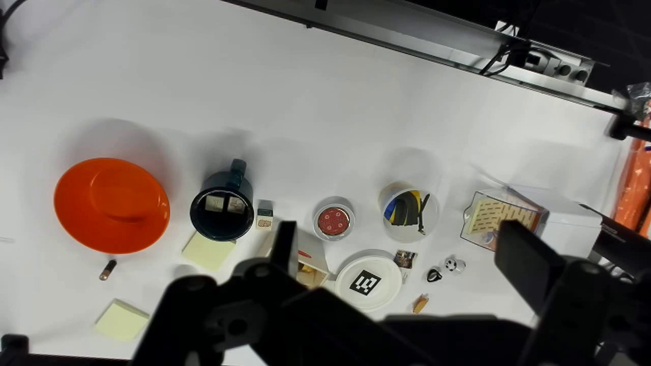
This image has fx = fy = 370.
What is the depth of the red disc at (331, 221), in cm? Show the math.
True span ≈ 6.3 cm
Edge pixels: (318, 221), (349, 221)
Span in pixels = 349 - 318 = 31 px
Depth = focal length × true span / span in pixels = 370 × 6.3 / 31 = 75.2 cm
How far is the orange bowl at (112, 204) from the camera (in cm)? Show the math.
True span ≈ 16.5 cm
Edge pixels: (111, 158), (111, 253)
Span in pixels = 253 - 158 = 95 px
Depth = focal length × true span / span in pixels = 370 × 16.5 / 95 = 64.3 cm
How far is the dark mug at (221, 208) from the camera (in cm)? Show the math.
True span ≈ 12.4 cm
Edge pixels: (219, 171), (223, 241)
Span in pixels = √((223 - 219)² + (241 - 171)²) = 70 px
Depth = focal length × true span / span in pixels = 370 × 12.4 / 70 = 65.5 cm
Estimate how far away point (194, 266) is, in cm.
76.0
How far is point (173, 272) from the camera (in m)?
0.759
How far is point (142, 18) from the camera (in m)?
0.583
